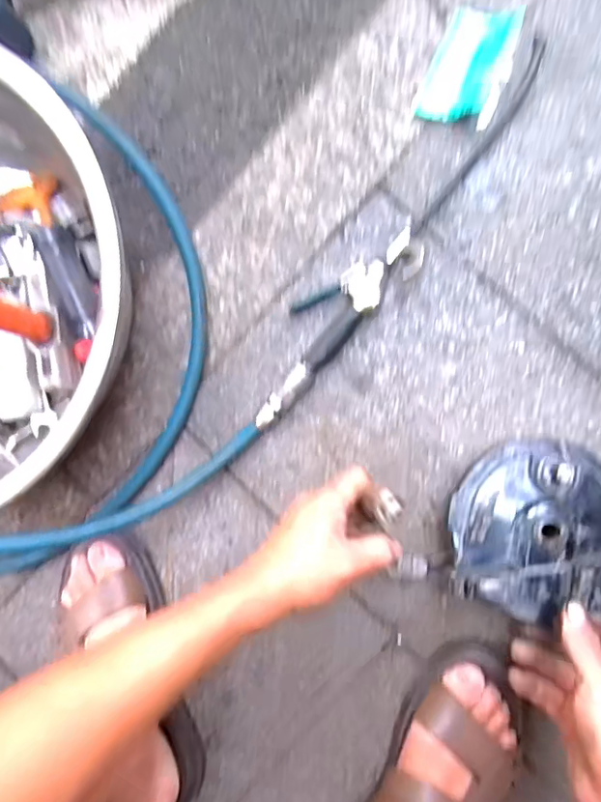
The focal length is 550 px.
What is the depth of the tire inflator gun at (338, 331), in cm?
52.7
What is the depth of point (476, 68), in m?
0.501
